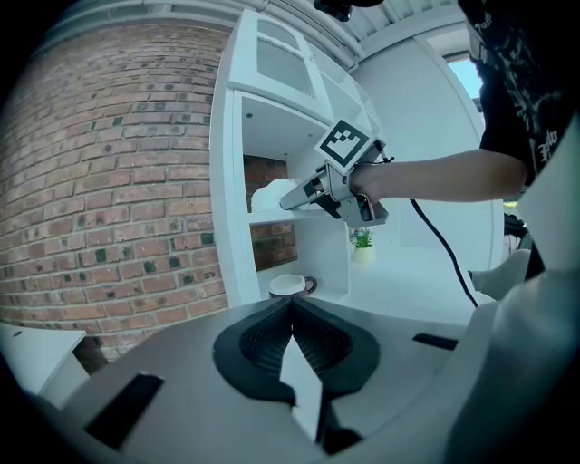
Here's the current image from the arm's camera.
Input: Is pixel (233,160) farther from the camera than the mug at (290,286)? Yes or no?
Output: No.
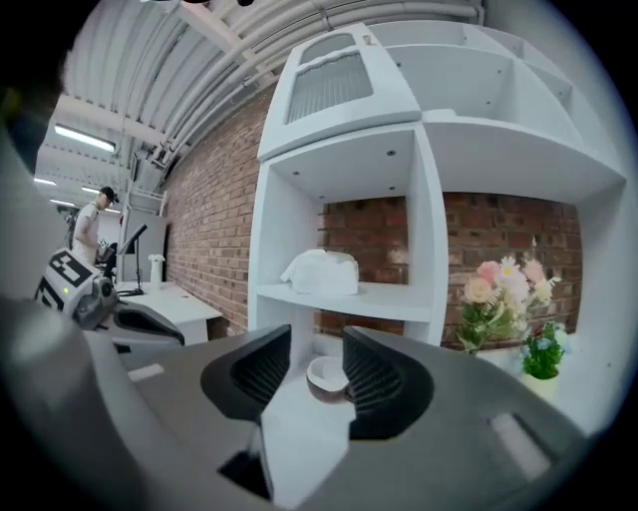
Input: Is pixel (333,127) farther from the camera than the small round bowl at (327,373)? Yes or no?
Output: No.
